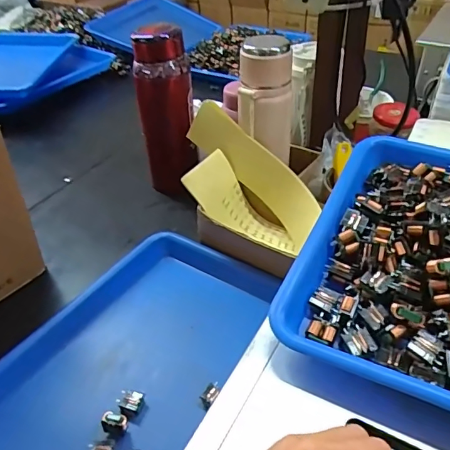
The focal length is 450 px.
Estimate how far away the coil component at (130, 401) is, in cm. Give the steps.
Edge pixels: (116, 401), (144, 401)
True size parallel to the image plane: about 2.7 cm
Size in the image = 144 - 116 = 28 px
Distance from the camera = focal length * true size / size in the image = 450 * 2.7 / 28 = 43.4 cm
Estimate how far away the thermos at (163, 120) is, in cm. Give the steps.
Edge pixels: (156, 24), (176, 195)
True size parallel to the image plane: about 25.3 cm
Size in the image = sqrt((176 - 156)^2 + (195 - 24)^2) = 172 px
Distance from the camera = focal length * true size / size in the image = 450 * 25.3 / 172 = 66.2 cm
